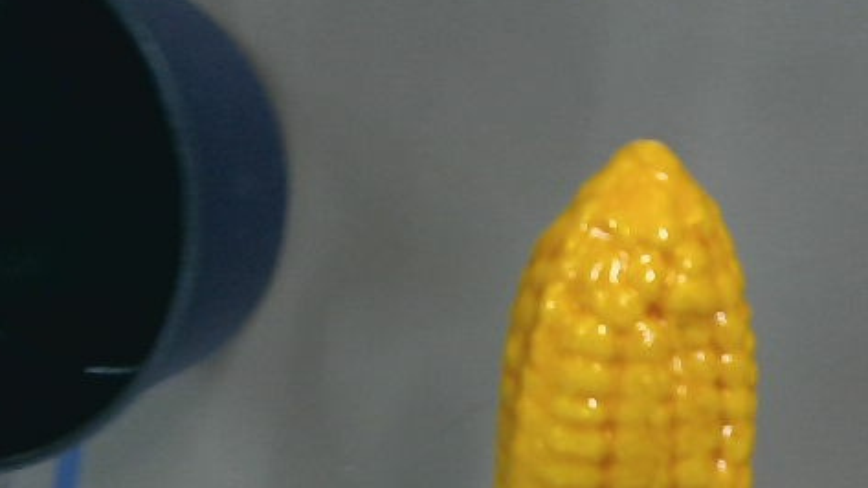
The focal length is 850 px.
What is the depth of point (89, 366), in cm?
32.1
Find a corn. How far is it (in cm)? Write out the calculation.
Location: (632, 421)
Edges: (499, 405), (756, 418)
Span in the image = √((756 − 499)² + (418 − 405)²) = 257 px
True span ≈ 3.7 cm
Distance from the camera = focal length × true span ÷ span in the image = 850 × 3.7 ÷ 257 = 12.2 cm
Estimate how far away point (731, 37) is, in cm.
30.1
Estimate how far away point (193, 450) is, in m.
0.344
